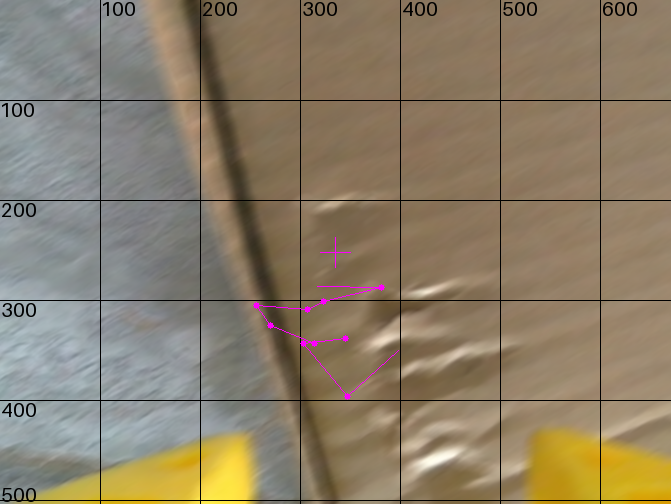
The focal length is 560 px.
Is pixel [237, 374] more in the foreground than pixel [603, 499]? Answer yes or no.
no
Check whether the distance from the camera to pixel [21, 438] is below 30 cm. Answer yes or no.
yes
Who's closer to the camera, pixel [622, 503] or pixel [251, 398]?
pixel [622, 503]
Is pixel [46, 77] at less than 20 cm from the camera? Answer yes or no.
yes
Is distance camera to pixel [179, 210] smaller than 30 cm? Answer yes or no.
yes
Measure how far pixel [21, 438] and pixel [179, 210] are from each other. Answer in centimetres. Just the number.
7.0
